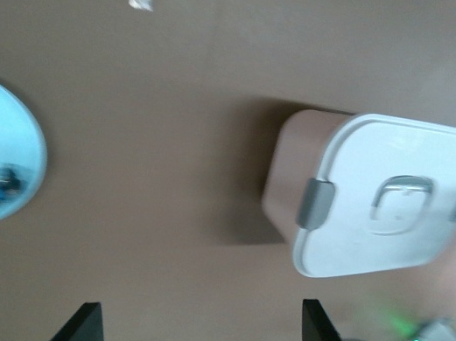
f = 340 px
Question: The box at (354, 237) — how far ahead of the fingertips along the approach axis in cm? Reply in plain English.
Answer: 28.7 centimetres forward.

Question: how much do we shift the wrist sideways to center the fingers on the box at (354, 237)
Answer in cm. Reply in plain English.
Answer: About 18.3 centimetres to the right, I think.

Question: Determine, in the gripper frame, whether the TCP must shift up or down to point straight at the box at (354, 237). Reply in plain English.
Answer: Go down.

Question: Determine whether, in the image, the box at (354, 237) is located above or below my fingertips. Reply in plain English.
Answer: The box at (354, 237) appears above the fingertips in the image.

